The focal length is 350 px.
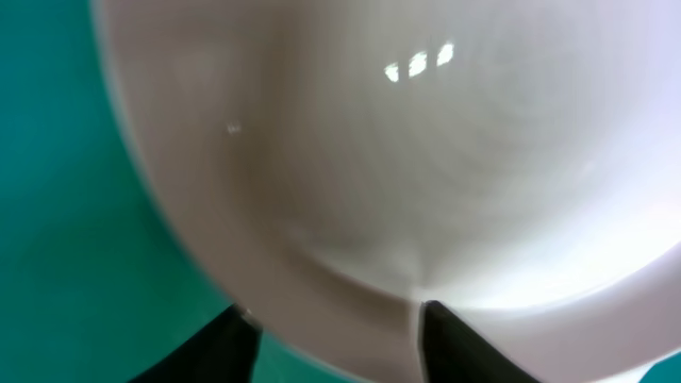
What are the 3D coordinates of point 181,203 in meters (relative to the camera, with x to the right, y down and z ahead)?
(-0.040, 0.003, 0.086)

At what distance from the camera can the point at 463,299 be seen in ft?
0.350

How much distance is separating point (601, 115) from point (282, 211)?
0.092 meters

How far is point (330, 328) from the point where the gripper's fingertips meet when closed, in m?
0.004

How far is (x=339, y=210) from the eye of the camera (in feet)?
0.309

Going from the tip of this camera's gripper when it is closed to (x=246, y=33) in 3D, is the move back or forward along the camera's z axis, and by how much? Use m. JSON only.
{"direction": "back", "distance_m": 0.017}

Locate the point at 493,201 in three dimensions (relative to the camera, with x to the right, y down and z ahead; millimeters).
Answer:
(43, 3, 98)

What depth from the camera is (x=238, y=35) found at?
3.07 inches

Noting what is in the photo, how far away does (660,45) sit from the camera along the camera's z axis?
91 millimetres

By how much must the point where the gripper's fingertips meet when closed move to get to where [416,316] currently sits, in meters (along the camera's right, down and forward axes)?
(0.024, 0.004, 0.010)

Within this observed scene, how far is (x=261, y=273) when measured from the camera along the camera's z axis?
9.1 cm

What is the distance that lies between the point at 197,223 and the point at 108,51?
4.4 cm

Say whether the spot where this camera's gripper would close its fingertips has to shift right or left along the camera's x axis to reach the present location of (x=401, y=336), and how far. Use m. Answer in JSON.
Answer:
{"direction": "right", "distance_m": 0.018}

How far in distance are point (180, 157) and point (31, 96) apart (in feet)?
0.129

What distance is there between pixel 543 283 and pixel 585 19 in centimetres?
7.7

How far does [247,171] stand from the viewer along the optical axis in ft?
0.285

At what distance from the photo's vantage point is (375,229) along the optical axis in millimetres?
97

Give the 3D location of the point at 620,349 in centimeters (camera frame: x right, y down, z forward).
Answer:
(9.5, 5.4, 11.7)

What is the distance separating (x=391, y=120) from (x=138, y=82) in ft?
0.198

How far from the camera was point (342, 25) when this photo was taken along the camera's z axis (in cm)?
8.0

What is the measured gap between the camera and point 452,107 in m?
0.089

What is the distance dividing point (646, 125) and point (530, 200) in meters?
0.038
